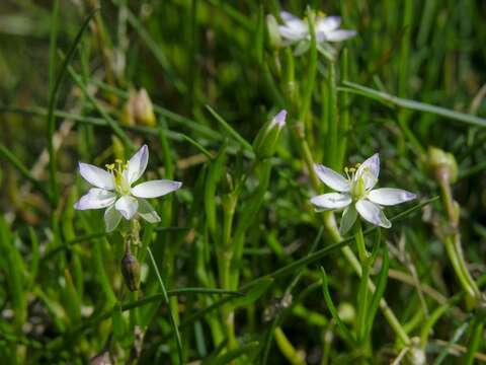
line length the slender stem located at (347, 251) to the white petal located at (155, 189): 2.5 centimeters.
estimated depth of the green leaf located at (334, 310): 11.3 centimeters.
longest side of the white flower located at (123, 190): 1.1 centimeters.
